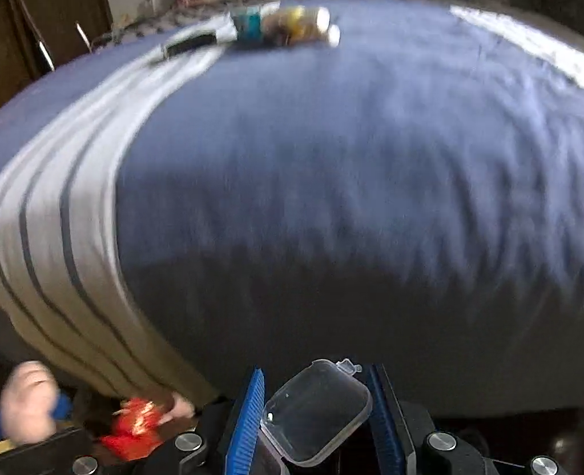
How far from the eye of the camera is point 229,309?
0.668 ft

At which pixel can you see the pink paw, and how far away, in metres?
(27, 402), 0.107 metres

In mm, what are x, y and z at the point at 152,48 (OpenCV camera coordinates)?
(-276, -383, 589)

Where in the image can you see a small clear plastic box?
(315,419)

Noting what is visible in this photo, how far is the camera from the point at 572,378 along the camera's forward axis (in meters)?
0.20

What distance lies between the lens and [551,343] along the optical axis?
0.17 metres

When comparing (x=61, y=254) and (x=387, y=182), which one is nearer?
(x=387, y=182)

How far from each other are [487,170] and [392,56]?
0.17 meters

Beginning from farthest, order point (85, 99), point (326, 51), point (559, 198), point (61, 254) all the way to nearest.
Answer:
point (85, 99) > point (326, 51) > point (61, 254) > point (559, 198)

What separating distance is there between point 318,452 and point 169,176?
0.16m

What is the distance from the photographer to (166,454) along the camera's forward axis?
0.07 meters

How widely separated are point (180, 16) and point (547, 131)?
1.50m

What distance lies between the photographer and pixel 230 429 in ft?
0.25

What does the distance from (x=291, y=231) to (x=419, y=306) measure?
80 mm

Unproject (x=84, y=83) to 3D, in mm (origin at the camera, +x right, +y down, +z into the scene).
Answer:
(-364, -285, 501)

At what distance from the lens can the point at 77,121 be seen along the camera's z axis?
0.31 meters

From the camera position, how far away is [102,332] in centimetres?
24.6

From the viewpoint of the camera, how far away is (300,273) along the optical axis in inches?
7.16

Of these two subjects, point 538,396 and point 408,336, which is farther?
point 538,396
